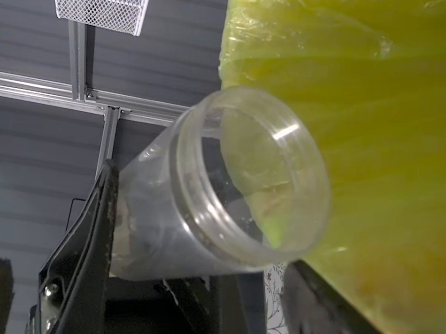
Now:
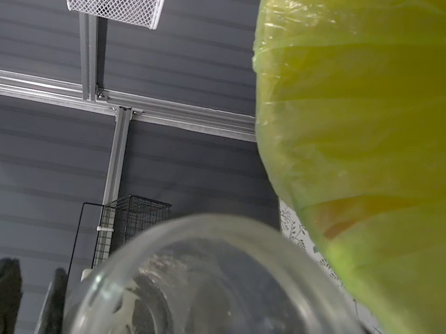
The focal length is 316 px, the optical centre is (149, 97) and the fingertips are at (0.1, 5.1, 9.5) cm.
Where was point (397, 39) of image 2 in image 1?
[336, 53]
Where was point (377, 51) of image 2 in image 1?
[320, 63]
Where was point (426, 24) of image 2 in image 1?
[359, 41]
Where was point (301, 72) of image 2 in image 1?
[257, 81]
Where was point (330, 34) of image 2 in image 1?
[282, 48]
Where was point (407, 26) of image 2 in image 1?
[345, 42]
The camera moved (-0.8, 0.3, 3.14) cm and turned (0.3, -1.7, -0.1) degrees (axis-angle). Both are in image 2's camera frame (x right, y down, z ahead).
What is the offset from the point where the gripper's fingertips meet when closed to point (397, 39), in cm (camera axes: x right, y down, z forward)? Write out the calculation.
Match in image 1: (336, 53)
Lens distortion: small
Corrected for the turn = (336, 53) rotated by (-0.3, 1.7, 0.1) degrees = (349, 54)
Disparity in x = 349 − 397 = -48 px
Pixels from centre = 349 − 149 = 200 px
Depth = (focal length × move right − pixels from centre × move ahead) / disparity = (316 × (-0.8) − 200 × 3.14) / (-48) = (-252.8 − 628) / (-48) = -880.8 / (-48) = 18.3 cm
Right of the camera ≈ 14.4 cm
Down from the camera ≈ -3.2 cm
Offset = (right, down, depth) − fingertips = (14.4, -3.2, 18.3) − (0.1, 5.1, 9.5) = (14.3, -8.3, 8.8) cm
Is that point where the fingertips would close? no
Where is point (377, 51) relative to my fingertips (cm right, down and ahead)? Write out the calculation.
Match in image 1: (320, 63)
Lens distortion: small
Corrected for the turn = (320, 63) rotated by (-0.3, 1.7, 0.1) degrees = (332, 64)
Disparity in x = 332 − 377 = -45 px
Pixels from centre = 332 − 149 = 183 px
Depth = (focal length × move right − pixels from centre × move ahead) / disparity = (316 × (-0.8) − 183 × 3.14) / (-45) = (-252.8 − 574.62) / (-45) = -827.42 / (-45) = 18.4 cm
Right of the camera ≈ 13.3 cm
Down from the camera ≈ -2.5 cm
Offset = (right, down, depth) − fingertips = (13.3, -2.5, 18.4) − (0.1, 5.1, 9.5) = (13.2, -7.6, 8.9) cm
Is that point where the fingertips would close? no
